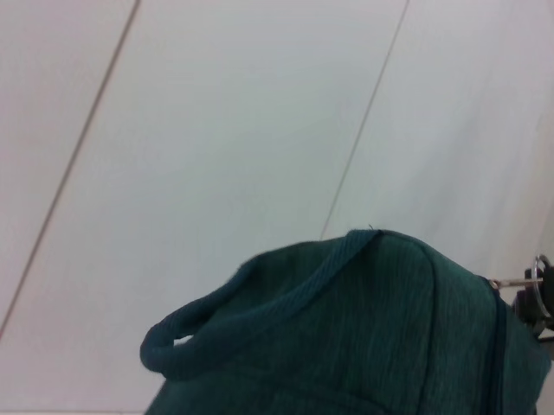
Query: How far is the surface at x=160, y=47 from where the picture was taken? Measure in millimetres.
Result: 463 mm
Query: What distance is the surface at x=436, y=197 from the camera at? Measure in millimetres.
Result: 977 mm
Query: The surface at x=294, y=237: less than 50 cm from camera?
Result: No
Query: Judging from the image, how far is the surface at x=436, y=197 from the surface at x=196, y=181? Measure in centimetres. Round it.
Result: 59 cm
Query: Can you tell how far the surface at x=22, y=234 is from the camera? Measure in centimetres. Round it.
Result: 41 cm
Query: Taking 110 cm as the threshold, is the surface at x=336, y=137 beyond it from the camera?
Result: No
